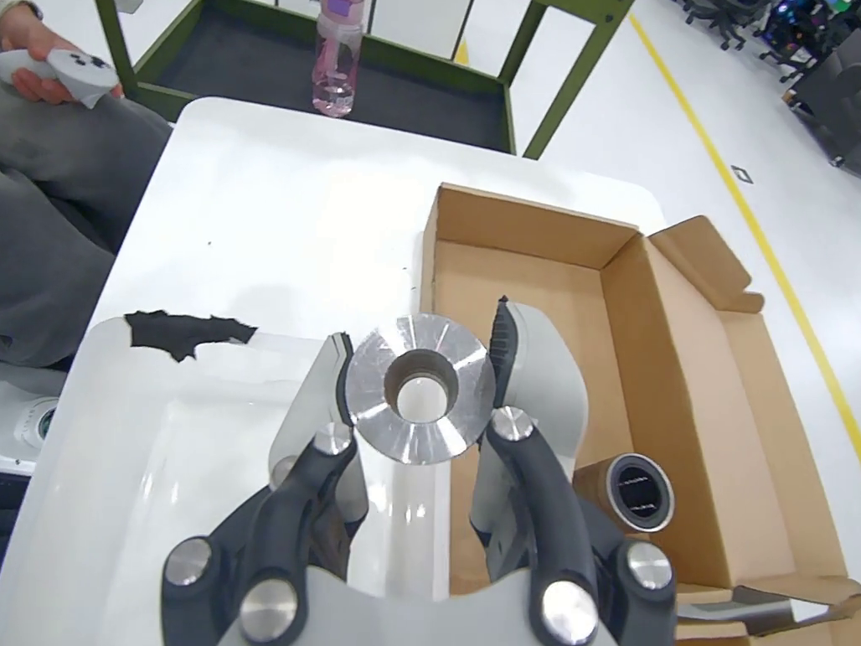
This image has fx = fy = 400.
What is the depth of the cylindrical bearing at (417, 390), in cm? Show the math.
Physical size ≈ 4.1 cm
Edge pixels: (350, 413), (490, 366)
Size in the image = √((490 − 350)² + (413 − 366)²) = 148 px
Distance = focal length × physical size / size in the image = 400 × 4.1 / 148 = 11.1 cm
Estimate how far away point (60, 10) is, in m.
1.305
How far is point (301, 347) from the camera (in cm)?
23.1
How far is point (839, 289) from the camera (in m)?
1.799
